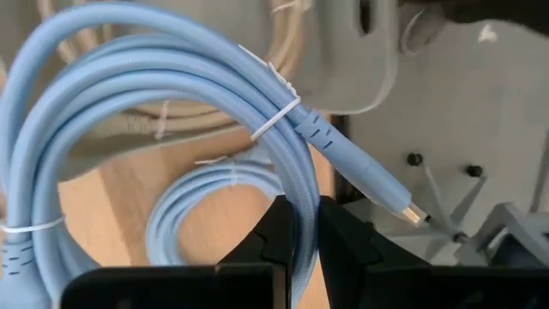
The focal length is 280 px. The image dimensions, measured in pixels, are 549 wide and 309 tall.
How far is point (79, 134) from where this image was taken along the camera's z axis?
0.102m

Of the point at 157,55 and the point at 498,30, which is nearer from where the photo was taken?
the point at 157,55

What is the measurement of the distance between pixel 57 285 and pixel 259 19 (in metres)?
0.191

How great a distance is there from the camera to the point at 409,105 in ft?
4.093

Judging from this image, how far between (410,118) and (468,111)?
1.115 feet

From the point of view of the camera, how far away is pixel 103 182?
21.1 cm

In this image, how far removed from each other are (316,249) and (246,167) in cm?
12.6

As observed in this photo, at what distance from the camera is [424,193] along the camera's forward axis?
4.623 feet

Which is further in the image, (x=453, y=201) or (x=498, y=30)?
(x=453, y=201)

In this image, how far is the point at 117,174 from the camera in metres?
0.211

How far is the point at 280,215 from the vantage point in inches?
3.40

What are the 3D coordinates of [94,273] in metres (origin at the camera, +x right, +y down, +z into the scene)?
(-0.024, 0.015, 0.036)

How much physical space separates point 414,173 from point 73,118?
4.835 feet

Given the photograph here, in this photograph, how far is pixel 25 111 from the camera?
0.098 meters

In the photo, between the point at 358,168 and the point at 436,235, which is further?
the point at 436,235

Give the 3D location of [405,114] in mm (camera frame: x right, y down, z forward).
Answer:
(583, -194, 1256)

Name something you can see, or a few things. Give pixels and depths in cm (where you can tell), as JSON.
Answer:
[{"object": "coiled beige cable", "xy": [215, 116]}, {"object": "coiled light-blue USB cable", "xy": [172, 95]}, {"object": "blue coil", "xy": [302, 215], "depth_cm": 9.8}]

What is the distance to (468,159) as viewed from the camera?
56.56 inches
